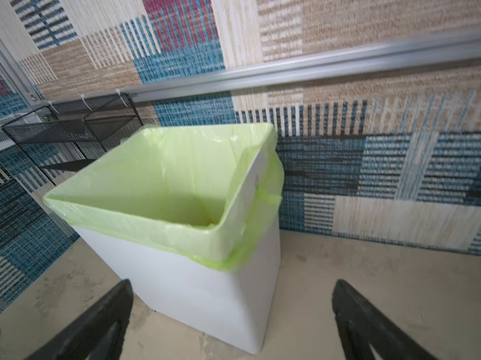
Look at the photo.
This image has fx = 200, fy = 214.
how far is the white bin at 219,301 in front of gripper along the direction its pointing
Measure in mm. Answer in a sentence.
Along the tool axis, the white bin at 219,301 sits beyond the tool tip by 100 mm.
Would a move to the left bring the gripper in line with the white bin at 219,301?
yes
